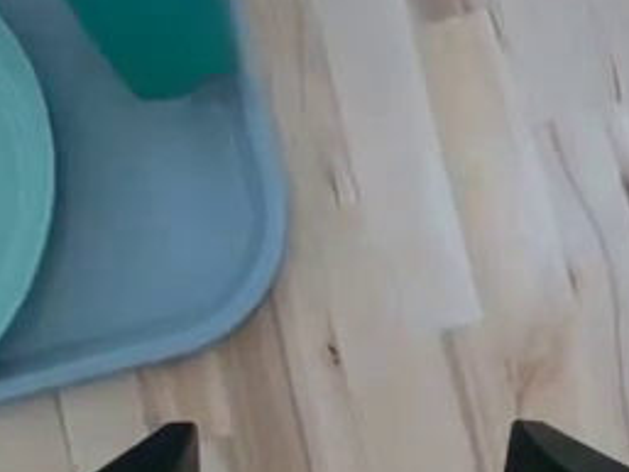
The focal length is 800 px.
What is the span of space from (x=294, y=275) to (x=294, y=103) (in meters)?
0.087

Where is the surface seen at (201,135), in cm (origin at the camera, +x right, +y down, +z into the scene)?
(-5.9, -5.1, 41.5)

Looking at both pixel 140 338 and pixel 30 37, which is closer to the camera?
pixel 140 338

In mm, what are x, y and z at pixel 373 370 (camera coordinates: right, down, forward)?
(28, 67, 387)

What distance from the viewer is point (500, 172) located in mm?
394

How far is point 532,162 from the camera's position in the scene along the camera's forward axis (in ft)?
1.288

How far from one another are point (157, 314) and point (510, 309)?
175 millimetres

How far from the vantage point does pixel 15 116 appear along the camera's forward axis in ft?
1.382

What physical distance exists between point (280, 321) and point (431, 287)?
7.7 cm

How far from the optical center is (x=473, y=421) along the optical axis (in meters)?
0.377

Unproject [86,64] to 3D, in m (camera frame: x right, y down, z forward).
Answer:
(-0.122, -0.091, 0.429)

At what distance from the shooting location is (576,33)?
1.311ft

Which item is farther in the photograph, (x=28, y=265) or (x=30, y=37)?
(x=30, y=37)

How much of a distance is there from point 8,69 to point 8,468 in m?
0.211

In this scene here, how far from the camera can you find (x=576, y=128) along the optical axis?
1.288 feet

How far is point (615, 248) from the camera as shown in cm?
38.1

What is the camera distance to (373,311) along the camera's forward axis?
15.41 inches

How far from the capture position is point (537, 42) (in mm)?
402

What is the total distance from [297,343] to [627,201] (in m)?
0.171

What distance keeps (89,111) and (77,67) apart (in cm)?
2.6
